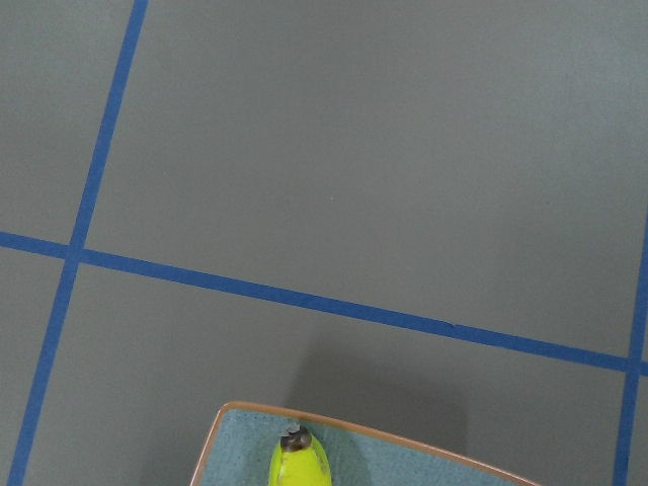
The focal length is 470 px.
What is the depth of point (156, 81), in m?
0.35
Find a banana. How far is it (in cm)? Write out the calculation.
Position in the image: (300, 463)
Opposite edges: (272, 455), (325, 455)
Size in the image = 325 - 272 = 53 px
Real size ≈ 2.8 cm
Distance = focal length * real size / size in the image = 470 * 2.8 / 53 = 24.8 cm
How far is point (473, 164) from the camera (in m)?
0.35
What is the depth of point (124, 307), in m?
0.33
